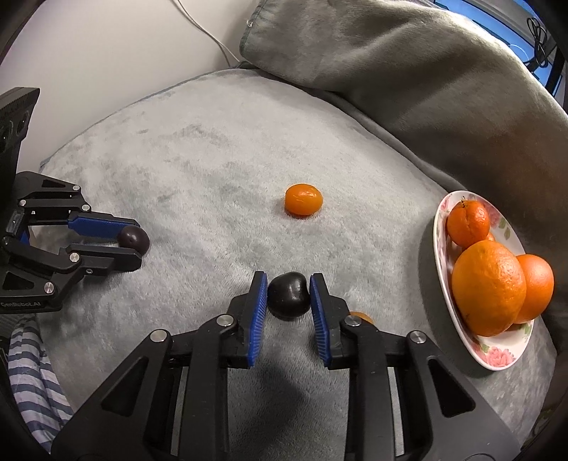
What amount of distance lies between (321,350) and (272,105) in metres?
0.280

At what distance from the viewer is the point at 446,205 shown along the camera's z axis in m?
0.155

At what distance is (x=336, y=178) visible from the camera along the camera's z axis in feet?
0.635

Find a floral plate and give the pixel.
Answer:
(497, 355)

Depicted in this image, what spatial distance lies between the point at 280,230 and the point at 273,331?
0.232 ft

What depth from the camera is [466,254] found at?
0.372 feet

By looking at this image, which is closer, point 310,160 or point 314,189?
point 314,189

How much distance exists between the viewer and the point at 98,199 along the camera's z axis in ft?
0.492

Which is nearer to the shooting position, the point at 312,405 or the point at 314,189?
the point at 312,405

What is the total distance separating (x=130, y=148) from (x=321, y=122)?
0.231 m

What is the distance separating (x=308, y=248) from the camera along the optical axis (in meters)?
0.151

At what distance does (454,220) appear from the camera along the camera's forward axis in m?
0.138

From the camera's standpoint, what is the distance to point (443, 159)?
0.681ft

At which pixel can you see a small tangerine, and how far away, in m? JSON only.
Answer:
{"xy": [304, 199], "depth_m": 0.155}

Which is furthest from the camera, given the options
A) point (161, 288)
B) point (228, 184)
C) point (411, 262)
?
point (228, 184)

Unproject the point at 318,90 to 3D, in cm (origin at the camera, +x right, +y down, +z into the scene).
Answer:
(5.0, -20.3, 28.6)

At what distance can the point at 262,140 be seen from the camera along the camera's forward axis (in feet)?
0.700

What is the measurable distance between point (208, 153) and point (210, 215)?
0.246ft

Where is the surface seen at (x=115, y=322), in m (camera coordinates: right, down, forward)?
(-0.112, 0.065, 0.100)
